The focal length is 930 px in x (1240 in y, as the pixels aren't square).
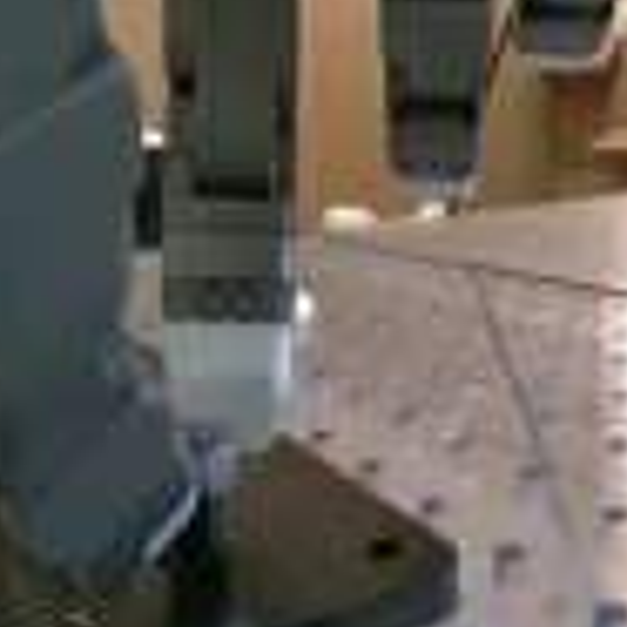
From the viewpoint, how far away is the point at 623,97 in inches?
125.41

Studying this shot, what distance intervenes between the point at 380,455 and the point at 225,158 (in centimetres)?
7.6

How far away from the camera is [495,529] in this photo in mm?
166

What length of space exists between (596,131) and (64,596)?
3351mm

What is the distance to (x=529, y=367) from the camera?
0.870 feet

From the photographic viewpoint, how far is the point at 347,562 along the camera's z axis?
142mm

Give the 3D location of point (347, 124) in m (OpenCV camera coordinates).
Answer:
(0.112, -0.454, 2.991)

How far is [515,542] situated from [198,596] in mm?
58

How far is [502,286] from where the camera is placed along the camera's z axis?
0.392m

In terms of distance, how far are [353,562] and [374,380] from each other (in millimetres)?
127

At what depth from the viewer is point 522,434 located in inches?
8.38

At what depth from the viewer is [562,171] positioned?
3404 mm

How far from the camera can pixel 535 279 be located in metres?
0.405

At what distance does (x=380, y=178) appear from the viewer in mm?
3066

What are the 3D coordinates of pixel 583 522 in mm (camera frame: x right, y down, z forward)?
(50, 29, 166)

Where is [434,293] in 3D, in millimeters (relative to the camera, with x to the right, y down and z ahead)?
(51, -6, 388)

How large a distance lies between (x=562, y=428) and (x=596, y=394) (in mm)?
27
